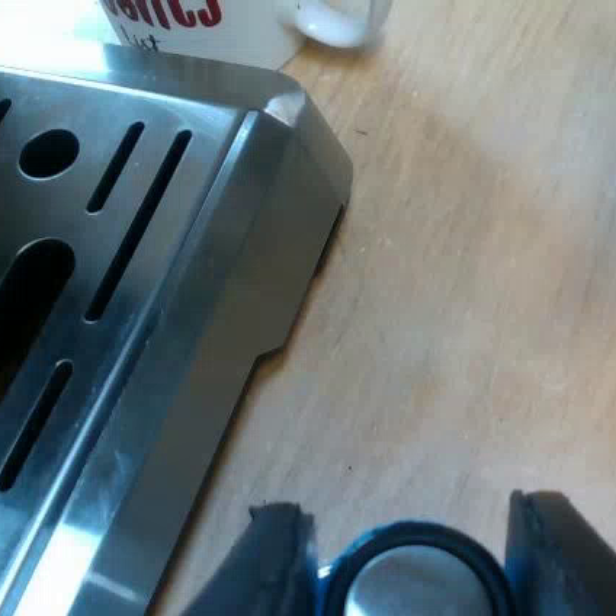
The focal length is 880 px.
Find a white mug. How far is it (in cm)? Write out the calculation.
Pixel: (252, 32)
Opposite edges: (116, 34), (377, 34)
Size in pixels = 377 − 116 = 261 px
Real size ≈ 9.9 cm
Depth = focal length × real size / size in pixels = 880 × 9.9 / 261 = 33.4 cm
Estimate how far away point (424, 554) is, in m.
0.11
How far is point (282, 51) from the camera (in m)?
0.34
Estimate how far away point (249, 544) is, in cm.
10.2
